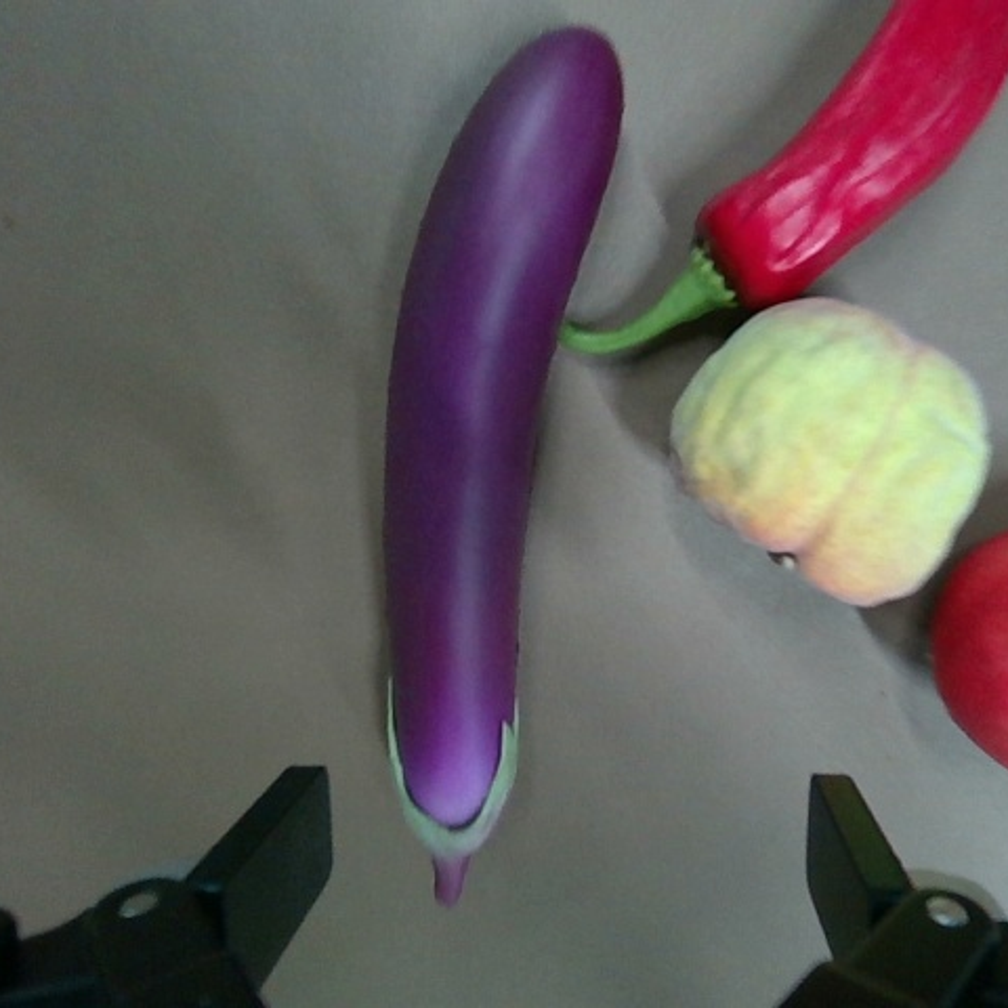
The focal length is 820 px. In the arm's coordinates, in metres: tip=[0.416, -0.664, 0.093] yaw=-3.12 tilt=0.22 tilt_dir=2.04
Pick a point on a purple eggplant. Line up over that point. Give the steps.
Purple eggplant: at (511, 219)
Where the gripper would land: (558, 626)
Error right in the image: about -0.007 m
Error up in the image: about 0.117 m
Image right, in the arm's axes = (cos(yaw), sin(yaw)) = (cos(-3.12), sin(-3.12)) = (-1.000, -0.022)
Image up, in the arm's axes = (-sin(yaw), cos(yaw)) = (0.022, -1.000)
Move = error right * image right + error up * image up = -0.007 * (-1.000, -0.022) + 0.117 * (0.022, -1.000) = (0.010, -0.117) m
Target = tip + move = (0.416, -0.664) + (0.010, -0.117) = (0.426, -0.781) m
Length of the move = sqrt(0.010^2 + (-0.117)^2) = 0.117 m
Lined up to begin with (within 0.02 m)? 0.117 >= 0.02, so no
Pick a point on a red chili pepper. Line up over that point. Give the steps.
Red chili pepper: at (920, 89)
Where the gripper would land: (558, 626)
Error right in the image: about 0.089 m
Error up in the image: about 0.146 m
Image right, in the arm's axes = (cos(yaw), sin(yaw)) = (cos(-3.12), sin(-3.12)) = (-1.000, -0.022)
Image up, in the arm's axes = (-sin(yaw), cos(yaw)) = (0.022, -1.000)
Move = error right * image right + error up * image up = 0.089 * (-1.000, -0.022) + 0.146 * (0.022, -1.000) = (-0.086, -0.148) m
Target = tip + move = (0.416, -0.664) + (-0.086, -0.148) = (0.330, -0.812) m
Length of the move = sqrt((-0.086)^2 + (-0.148)^2) = 0.171 m
Lined up to begin with (within 0.02 m)? 0.171 >= 0.02, so no
